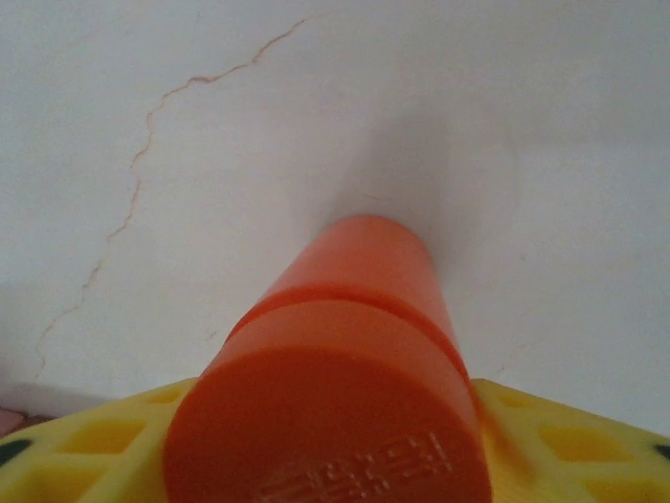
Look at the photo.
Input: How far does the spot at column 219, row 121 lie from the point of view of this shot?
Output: about 0.160 metres
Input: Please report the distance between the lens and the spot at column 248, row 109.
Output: about 0.157 metres
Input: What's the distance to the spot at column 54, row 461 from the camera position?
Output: about 0.059 metres
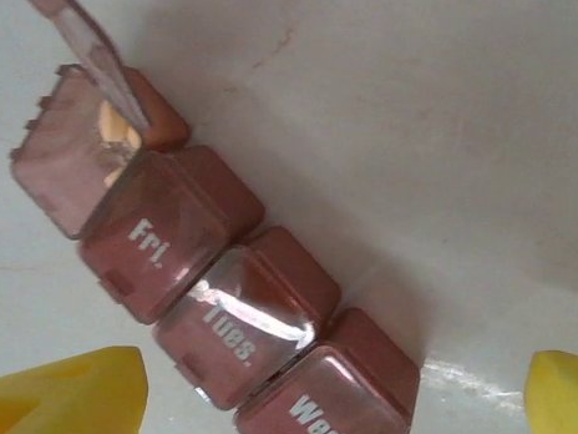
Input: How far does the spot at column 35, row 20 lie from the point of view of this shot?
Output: about 0.140 metres
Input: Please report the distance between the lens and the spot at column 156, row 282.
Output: about 0.120 metres
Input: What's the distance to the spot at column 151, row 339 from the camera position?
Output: about 0.154 metres
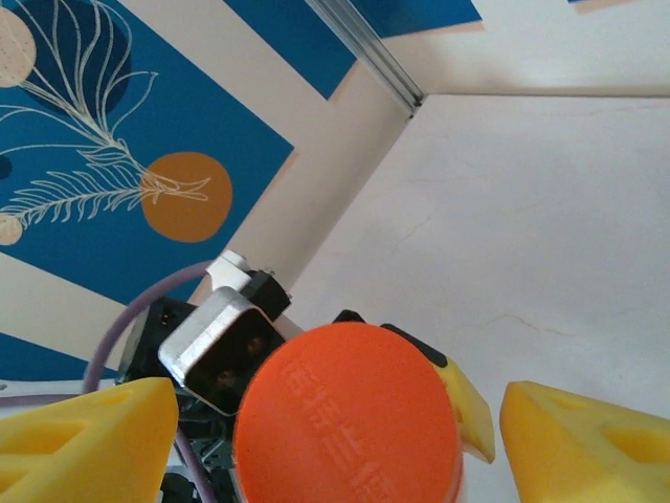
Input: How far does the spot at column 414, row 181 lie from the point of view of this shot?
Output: about 0.687 metres
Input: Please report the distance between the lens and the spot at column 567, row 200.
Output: about 0.470 metres
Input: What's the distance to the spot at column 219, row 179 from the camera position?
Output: about 0.734 metres
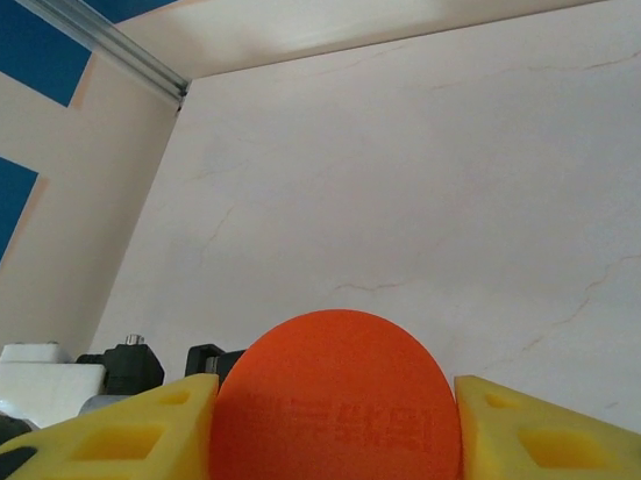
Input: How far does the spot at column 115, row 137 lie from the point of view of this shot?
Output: about 0.753 metres
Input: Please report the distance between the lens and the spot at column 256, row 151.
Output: about 0.603 metres
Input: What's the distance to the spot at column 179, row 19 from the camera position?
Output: about 0.636 metres
